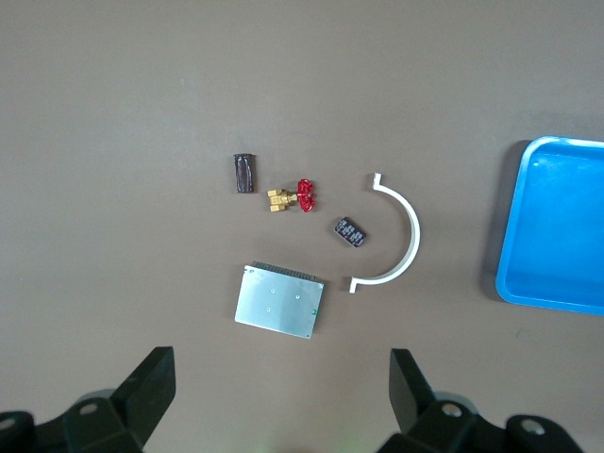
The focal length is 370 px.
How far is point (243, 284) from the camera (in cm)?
59.4
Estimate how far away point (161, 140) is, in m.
0.602
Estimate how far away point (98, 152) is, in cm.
61.1
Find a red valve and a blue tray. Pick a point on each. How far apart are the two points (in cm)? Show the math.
Red valve: pixel (305, 186), depth ≈ 56.4 cm
Blue tray: pixel (552, 255), depth ≈ 59.4 cm
Difference in the image plane ≈ 41.9 cm
Depth difference = 59.4 − 56.4 = 3.0 cm
Straight-line distance = √(difference in the image plane² + depth difference²) = √(41.9² + 3.0²) = 42.0 cm
